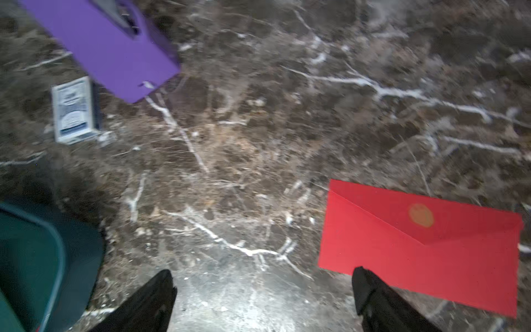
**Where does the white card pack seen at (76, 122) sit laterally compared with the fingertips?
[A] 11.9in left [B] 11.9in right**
A

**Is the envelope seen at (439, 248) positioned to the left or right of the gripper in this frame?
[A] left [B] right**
B

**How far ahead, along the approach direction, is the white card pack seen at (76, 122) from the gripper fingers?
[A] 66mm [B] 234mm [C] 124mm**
B

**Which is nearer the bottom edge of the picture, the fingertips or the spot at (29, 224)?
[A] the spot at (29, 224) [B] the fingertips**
B

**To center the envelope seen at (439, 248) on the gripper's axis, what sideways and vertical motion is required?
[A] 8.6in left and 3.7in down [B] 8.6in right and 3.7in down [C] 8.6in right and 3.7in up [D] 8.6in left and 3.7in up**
B

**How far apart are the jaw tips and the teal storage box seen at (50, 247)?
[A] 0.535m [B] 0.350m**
B

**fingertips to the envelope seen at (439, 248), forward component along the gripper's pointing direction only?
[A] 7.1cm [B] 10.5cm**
B

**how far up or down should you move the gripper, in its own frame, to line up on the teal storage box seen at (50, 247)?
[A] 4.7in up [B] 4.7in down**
B

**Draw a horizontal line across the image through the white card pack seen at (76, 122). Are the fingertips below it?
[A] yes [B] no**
A

